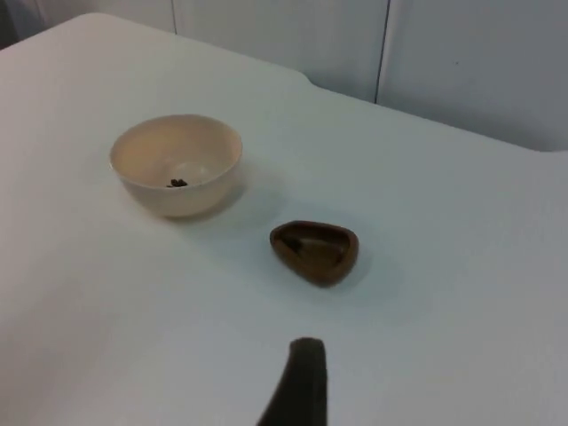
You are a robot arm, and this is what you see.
camera-nearest of the spot at pixel (78, 301) and the spot at pixel (312, 173): the spot at pixel (78, 301)
camera range to the cup at (314, 251): 0.57m
line length the spot at pixel (157, 216) to the cup at (314, 251): 0.19m
straight-line distance the spot at pixel (257, 300) to the spot at pixel (96, 205): 0.24m
estimated depth of the spot at pixel (157, 216): 0.62m
viewer distance to the spot at pixel (257, 300): 0.53m
camera-to-spot at pixel (96, 205) distance: 0.63m
the spot at pixel (244, 245) depth from viewpoint: 0.58m
